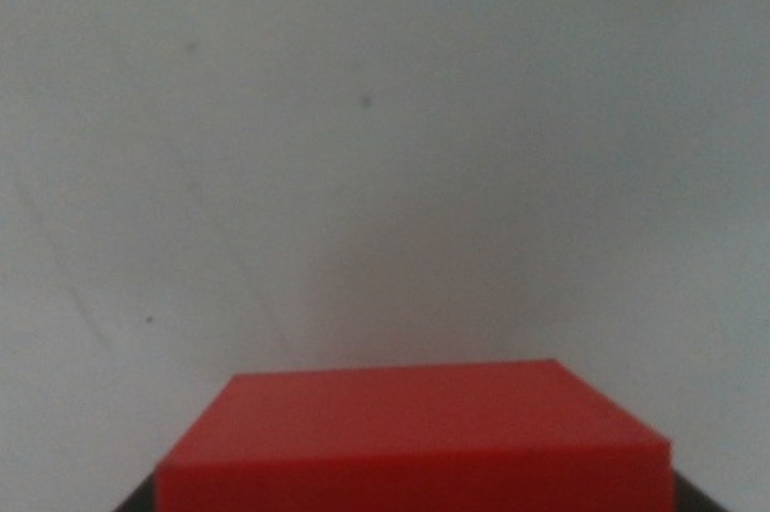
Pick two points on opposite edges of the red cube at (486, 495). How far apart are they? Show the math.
Physical size ~ 5.7 cm
Edges: (157, 495), (673, 495)
Size in the image = 673 - 157 = 516 px
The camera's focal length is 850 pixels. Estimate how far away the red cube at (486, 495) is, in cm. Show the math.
Depth = focal length * physical size / size in the image = 850 * 5.7 / 516 = 9.4 cm
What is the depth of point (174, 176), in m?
0.136
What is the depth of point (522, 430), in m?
0.103
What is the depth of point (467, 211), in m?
0.142
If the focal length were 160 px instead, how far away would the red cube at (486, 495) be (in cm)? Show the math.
Depth = focal length * physical size / size in the image = 160 * 5.7 / 516 = 1.8 cm
